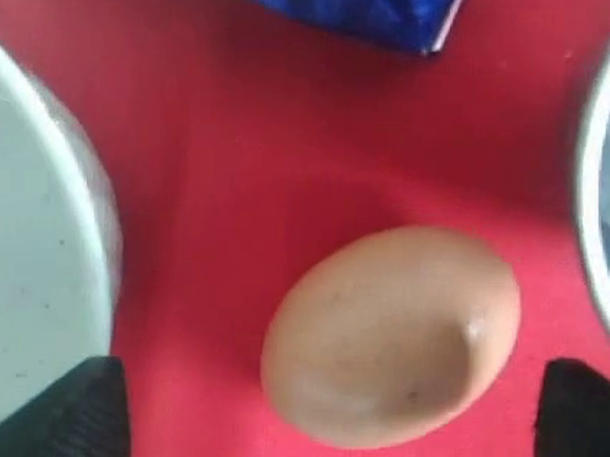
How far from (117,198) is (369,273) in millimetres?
71

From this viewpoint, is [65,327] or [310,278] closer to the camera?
[310,278]

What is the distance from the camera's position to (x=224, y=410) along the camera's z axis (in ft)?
0.605

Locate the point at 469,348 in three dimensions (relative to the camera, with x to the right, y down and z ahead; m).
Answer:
(0.032, 0.023, 0.137)

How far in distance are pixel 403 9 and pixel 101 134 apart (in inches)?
3.64

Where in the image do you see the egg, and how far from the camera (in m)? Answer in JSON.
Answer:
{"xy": [391, 333], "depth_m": 0.138}

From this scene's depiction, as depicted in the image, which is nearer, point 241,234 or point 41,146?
point 41,146

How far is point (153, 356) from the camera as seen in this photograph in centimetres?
18.5

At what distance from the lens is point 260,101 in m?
0.166

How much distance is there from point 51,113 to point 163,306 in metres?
0.068

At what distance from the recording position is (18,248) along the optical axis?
0.601 ft

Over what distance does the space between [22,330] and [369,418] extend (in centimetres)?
9.7

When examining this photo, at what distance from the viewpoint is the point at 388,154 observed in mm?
163

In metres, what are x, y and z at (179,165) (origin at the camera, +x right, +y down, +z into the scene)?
(-0.030, -0.015, 0.174)

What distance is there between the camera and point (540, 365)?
167mm

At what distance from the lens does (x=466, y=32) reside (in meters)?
0.154

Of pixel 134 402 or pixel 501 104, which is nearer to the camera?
pixel 501 104

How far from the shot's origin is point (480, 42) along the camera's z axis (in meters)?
0.154

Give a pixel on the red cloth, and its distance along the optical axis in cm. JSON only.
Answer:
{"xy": [305, 110], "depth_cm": 16.5}
